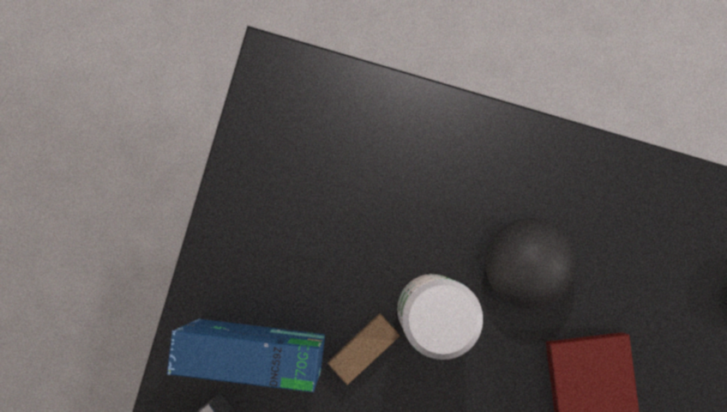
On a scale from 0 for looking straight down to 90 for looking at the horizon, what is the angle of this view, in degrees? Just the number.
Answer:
2
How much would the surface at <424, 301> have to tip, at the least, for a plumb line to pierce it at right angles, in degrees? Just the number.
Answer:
0
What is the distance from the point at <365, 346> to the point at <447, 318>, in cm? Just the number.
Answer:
12.6
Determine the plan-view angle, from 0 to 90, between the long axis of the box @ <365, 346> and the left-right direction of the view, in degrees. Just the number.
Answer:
43
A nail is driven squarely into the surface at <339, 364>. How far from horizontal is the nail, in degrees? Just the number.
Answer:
90
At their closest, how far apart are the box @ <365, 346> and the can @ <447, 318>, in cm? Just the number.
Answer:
0.5
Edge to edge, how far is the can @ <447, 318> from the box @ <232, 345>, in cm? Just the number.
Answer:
5.8
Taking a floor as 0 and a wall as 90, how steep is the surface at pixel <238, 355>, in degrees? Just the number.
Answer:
0
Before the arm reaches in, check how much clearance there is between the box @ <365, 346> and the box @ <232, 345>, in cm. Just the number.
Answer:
0.5
